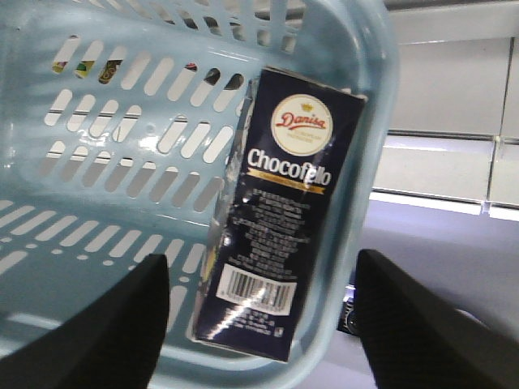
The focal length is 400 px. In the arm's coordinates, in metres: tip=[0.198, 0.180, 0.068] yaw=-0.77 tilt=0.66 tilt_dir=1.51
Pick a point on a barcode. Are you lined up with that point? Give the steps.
Barcode: at (255, 290)
Going straight down, the gripper lands at: (299, 272)
Error right in the image ≈ -0.016 m
Error up in the image ≈ -0.008 m
Image right, in the arm's axes = (cos(yaw), sin(yaw)) = (cos(-0.77), sin(-0.77)) = (0.718, -0.696)
Image up, in the arm's axes = (-sin(yaw), cos(yaw)) = (0.696, 0.718)
Move = error right × image right + error up × image up = -0.016 × (0.718, -0.696) + (-0.008) × (0.696, 0.718) = (-0.017, 0.005) m
Goal = tip + move = (0.198, 0.180) + (-0.017, 0.005) = (0.181, 0.185) m
Length of the move = √((-0.017)² + 0.005²) = 0.018 m
Lined up (within 0.02 m)? 0.018 < 0.02, so yes
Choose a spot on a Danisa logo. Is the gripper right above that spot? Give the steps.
Danisa logo: at (302, 121)
Going straight down, the gripper lands at: (299, 272)
Error right in the image ≈ 0.008 m
Error up in the image ≈ 0.052 m
Image right, in the arm's axes = (cos(yaw), sin(yaw)) = (cos(-0.77), sin(-0.77)) = (0.718, -0.696)
Image up, in the arm's axes = (-sin(yaw), cos(yaw)) = (0.696, 0.718)
Move = error right × image right + error up × image up = 0.008 × (0.718, -0.696) + 0.052 × (0.696, 0.718) = (0.042, 0.032) m
Goal = tip + move = (0.198, 0.180) + (0.042, 0.032) = (0.240, 0.212) m
Length of the move = √(0.042² + 0.032²) = 0.053 m
Lined up (within 0.02 m)? 0.053 ≥ 0.02, so no
